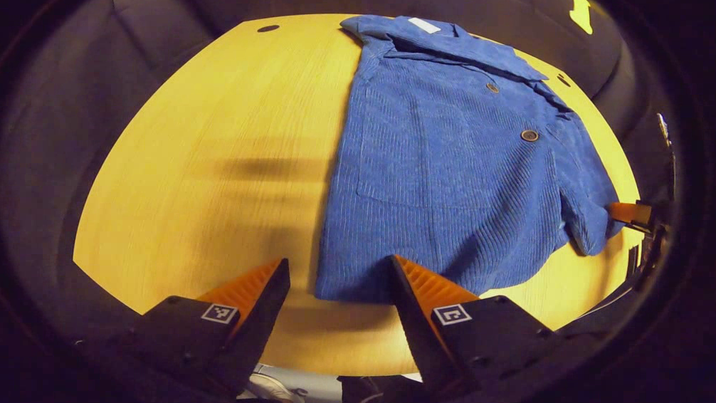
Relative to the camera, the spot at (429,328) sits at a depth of 7.3 cm.
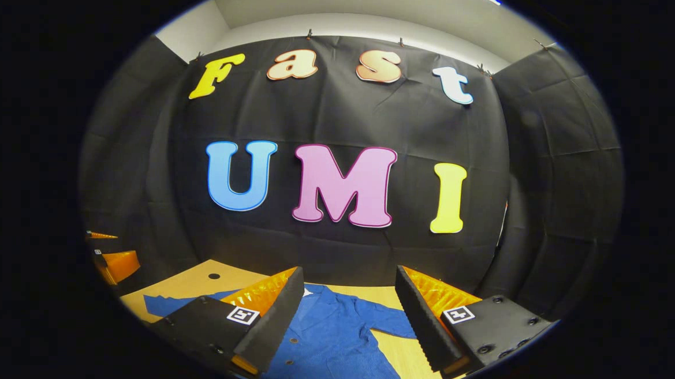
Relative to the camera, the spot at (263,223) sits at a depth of 67.6 cm.
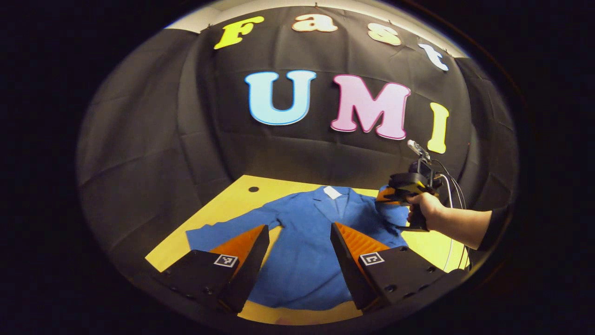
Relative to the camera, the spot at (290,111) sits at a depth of 59.1 cm.
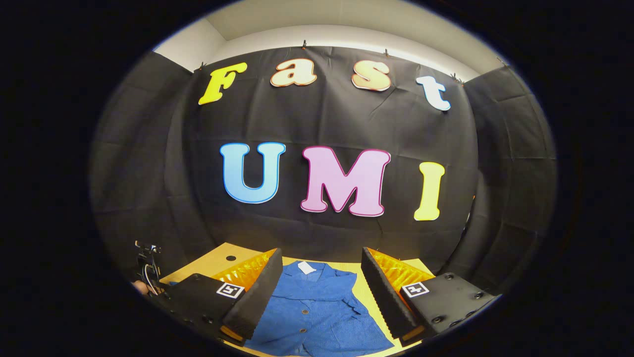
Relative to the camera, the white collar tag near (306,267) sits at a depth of 63.6 cm.
